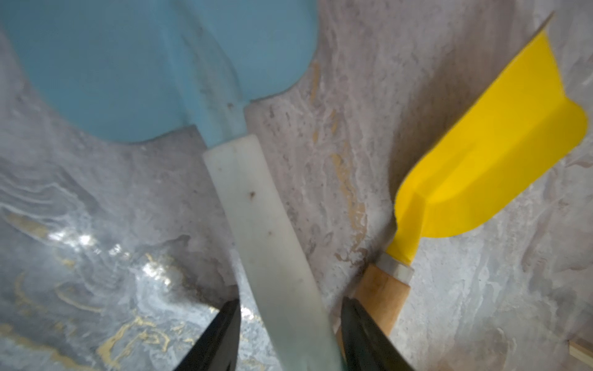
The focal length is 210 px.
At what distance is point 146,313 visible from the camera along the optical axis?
0.083 meters

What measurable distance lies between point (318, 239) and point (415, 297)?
9.7cm

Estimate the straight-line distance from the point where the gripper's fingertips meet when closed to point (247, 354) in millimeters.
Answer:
39

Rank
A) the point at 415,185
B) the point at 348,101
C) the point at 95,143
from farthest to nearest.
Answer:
the point at 415,185, the point at 348,101, the point at 95,143

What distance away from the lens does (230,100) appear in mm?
65

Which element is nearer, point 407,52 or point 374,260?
point 407,52

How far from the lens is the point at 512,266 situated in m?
0.174

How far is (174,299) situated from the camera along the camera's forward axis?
8.5 centimetres

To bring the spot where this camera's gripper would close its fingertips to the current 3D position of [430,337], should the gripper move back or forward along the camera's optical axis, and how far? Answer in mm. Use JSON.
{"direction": "forward", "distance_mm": 73}

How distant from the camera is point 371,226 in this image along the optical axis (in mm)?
107

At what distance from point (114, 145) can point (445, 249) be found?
17.7cm

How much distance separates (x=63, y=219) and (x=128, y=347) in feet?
0.184

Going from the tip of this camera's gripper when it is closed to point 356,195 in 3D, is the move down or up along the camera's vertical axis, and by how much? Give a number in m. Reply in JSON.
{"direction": "up", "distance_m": 0.048}

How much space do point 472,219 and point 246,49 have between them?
13.4cm

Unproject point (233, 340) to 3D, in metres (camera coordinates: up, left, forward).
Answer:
(-0.056, 0.023, 0.083)

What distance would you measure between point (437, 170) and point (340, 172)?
0.052 metres

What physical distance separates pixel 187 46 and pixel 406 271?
0.401ft

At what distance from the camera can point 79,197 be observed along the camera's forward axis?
0.209ft

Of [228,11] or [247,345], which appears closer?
[228,11]

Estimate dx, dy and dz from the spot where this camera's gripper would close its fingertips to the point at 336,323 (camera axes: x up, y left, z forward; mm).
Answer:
(-24, -27, 28)

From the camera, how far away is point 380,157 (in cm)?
9.4

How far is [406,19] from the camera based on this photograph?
7.8cm

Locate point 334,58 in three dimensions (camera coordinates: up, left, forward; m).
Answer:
(0.044, -0.016, 0.075)

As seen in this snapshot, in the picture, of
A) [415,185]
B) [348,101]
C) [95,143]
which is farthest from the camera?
[415,185]

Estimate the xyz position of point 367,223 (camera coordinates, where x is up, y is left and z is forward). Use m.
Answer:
(-0.016, -0.039, 0.105)

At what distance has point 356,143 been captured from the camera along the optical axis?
0.088m
